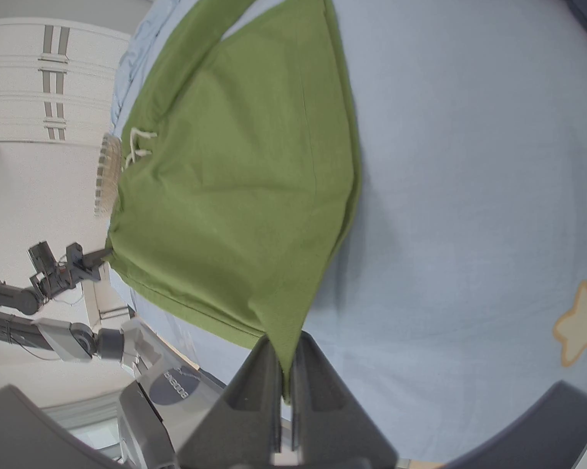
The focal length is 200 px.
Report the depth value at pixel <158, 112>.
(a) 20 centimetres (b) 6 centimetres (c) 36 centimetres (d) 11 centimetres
a

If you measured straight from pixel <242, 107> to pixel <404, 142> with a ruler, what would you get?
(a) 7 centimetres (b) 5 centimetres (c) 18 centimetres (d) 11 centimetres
d

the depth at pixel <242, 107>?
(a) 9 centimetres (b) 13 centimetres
b

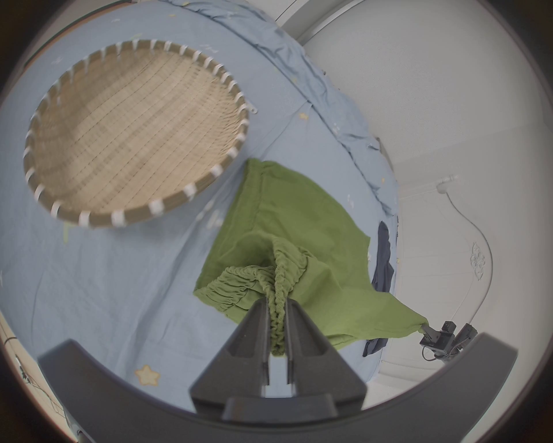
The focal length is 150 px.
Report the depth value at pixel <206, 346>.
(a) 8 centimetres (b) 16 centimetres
b

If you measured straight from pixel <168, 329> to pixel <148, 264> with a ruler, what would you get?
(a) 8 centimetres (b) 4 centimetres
a

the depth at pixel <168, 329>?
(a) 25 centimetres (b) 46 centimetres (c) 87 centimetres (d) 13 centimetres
d

